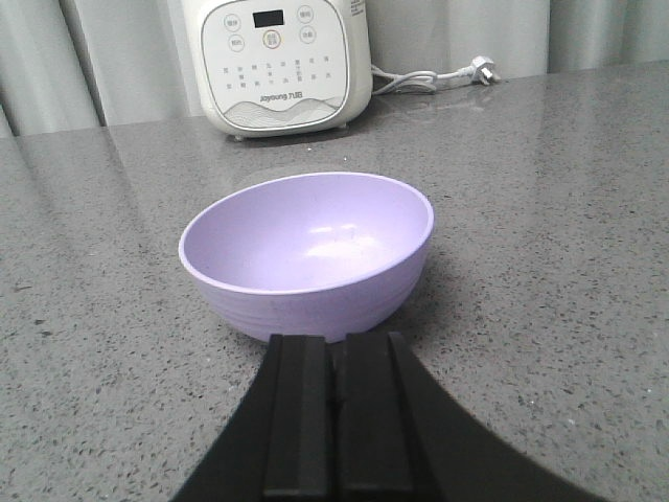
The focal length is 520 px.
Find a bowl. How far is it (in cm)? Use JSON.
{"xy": [319, 253], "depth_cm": 32.2}
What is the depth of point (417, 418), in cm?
7.9
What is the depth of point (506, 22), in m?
0.701
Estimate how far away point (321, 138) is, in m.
0.587
